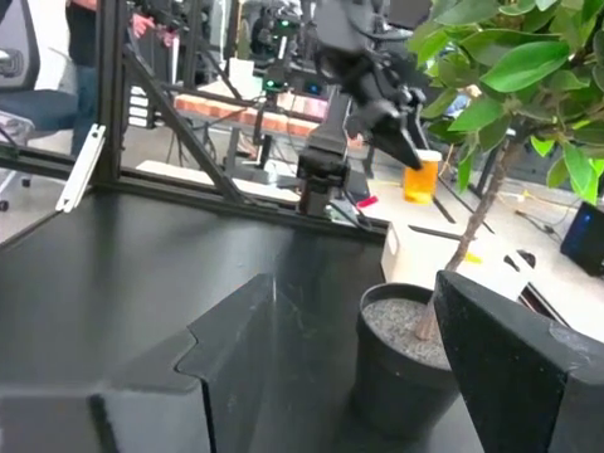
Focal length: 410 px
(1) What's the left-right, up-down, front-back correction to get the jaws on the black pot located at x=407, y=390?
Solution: Right 5cm / down 18cm / forward 16cm.
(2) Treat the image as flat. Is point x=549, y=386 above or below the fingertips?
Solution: Below.
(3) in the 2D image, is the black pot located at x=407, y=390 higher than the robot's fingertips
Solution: No.
